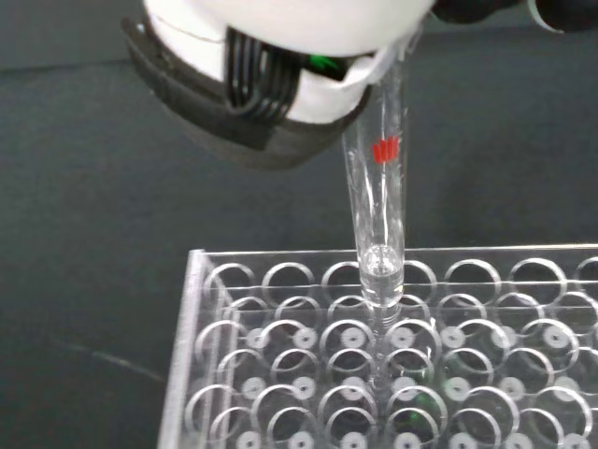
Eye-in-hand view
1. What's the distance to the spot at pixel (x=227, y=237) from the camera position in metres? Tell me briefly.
0.320 metres from the camera.
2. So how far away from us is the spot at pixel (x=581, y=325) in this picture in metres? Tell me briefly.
Looks like 0.263 metres.
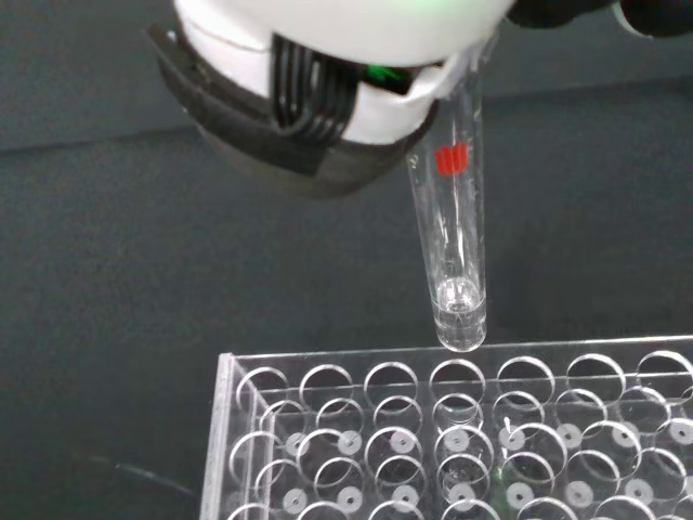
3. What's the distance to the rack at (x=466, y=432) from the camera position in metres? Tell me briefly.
0.290 metres from the camera.
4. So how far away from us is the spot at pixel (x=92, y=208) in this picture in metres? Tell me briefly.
Looks like 0.393 metres.
